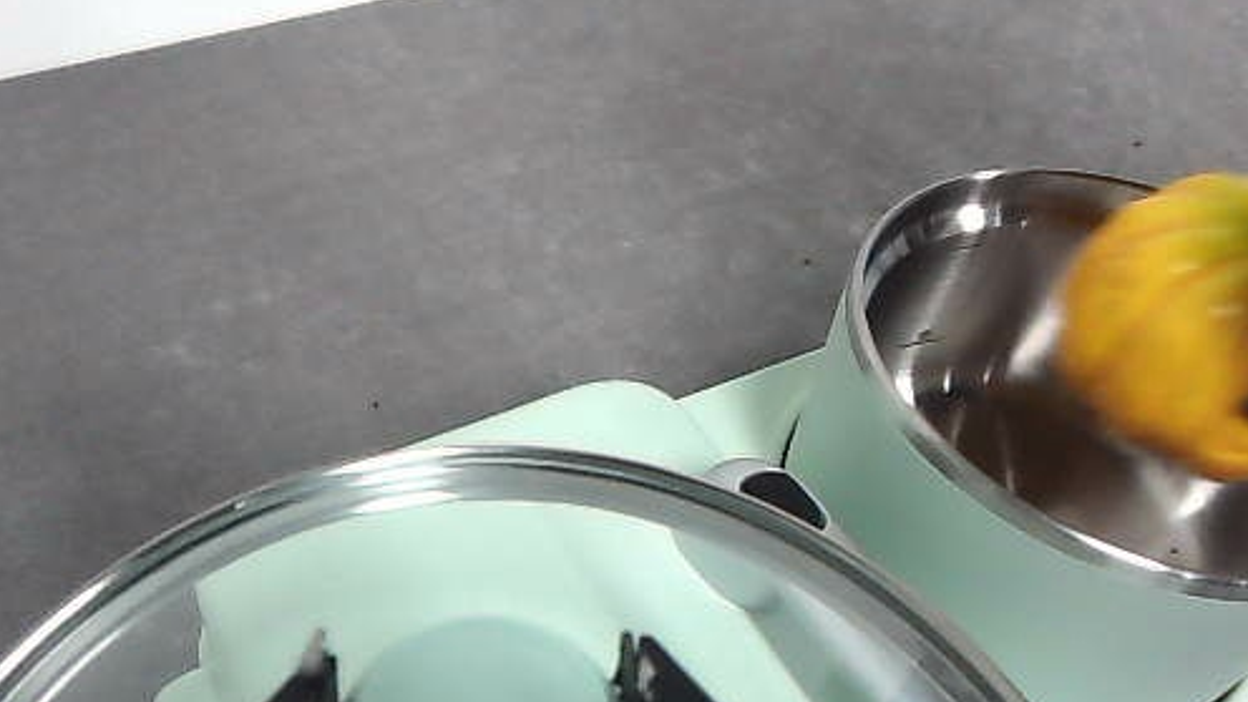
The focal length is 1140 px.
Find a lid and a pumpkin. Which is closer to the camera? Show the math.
Lid: at (471, 585), depth ≈ 18.4 cm
Pumpkin: at (1163, 295), depth ≈ 29.5 cm
Depths: 18.4 < 29.5
Answer: lid
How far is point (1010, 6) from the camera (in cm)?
70.6
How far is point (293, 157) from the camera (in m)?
0.57
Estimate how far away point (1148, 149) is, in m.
0.62
